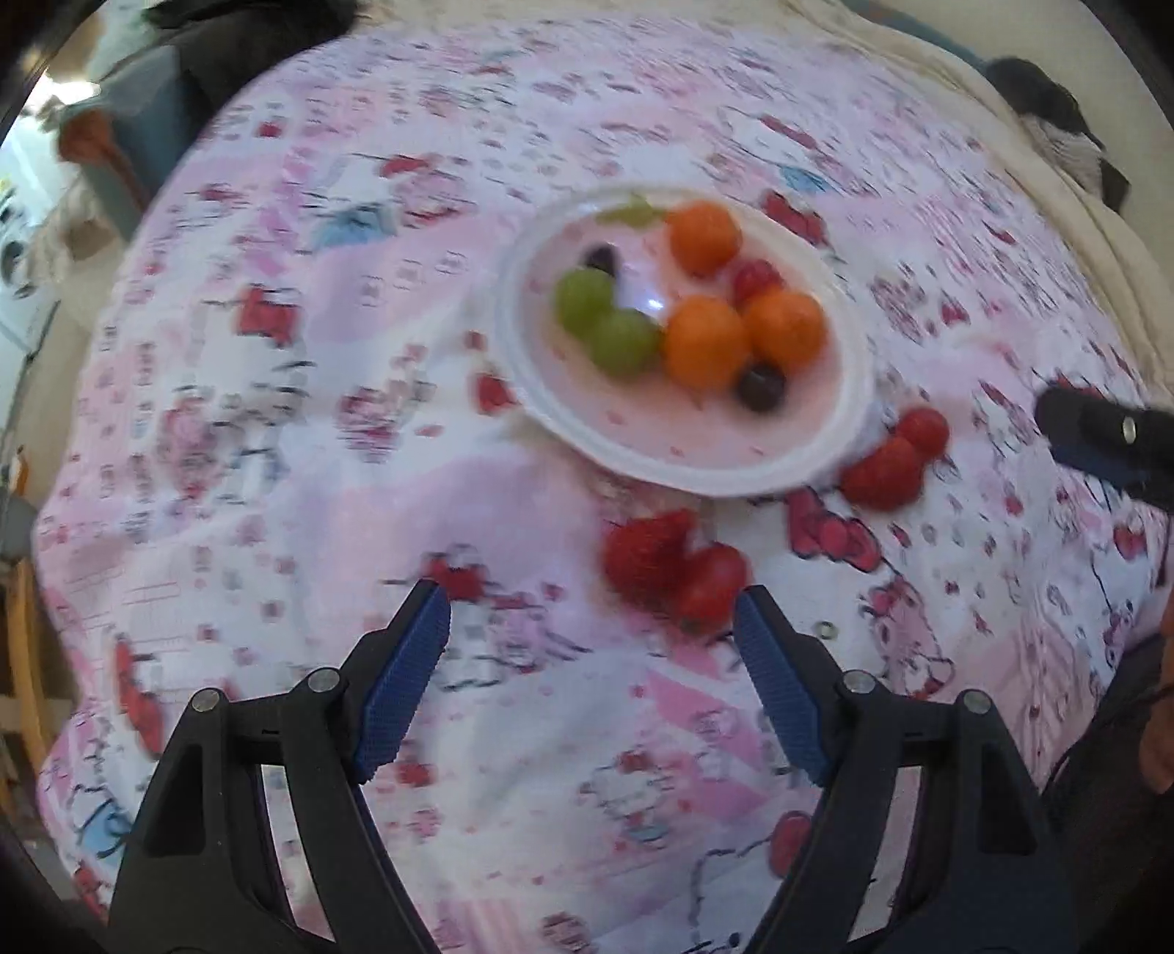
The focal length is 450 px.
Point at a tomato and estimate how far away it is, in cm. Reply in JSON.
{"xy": [710, 584], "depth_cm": 15.5}
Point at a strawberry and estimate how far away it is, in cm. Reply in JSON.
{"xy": [646, 558], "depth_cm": 15.3}
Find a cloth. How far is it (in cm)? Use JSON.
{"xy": [294, 441], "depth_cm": 17.7}
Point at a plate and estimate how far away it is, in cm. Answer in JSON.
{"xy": [783, 445], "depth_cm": 19.2}
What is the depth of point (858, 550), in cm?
17.7
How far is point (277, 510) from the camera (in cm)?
14.9
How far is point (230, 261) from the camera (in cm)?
18.1
